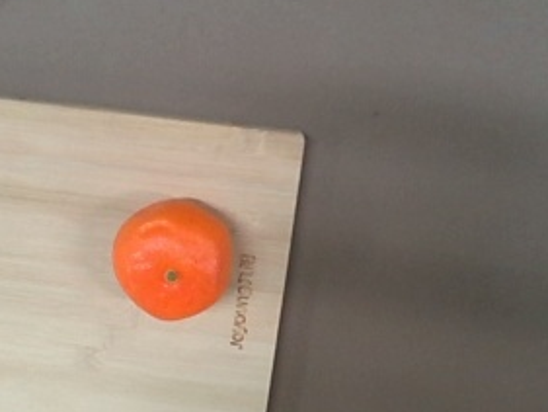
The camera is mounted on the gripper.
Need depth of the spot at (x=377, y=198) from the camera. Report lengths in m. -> around 0.508 m
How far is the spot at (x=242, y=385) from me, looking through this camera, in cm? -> around 53.2 cm
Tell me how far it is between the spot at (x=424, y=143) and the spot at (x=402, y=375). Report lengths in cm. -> around 16.7 cm
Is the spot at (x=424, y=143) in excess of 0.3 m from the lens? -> yes
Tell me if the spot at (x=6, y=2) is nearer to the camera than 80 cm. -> yes
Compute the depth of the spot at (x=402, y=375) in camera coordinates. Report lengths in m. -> around 0.544 m
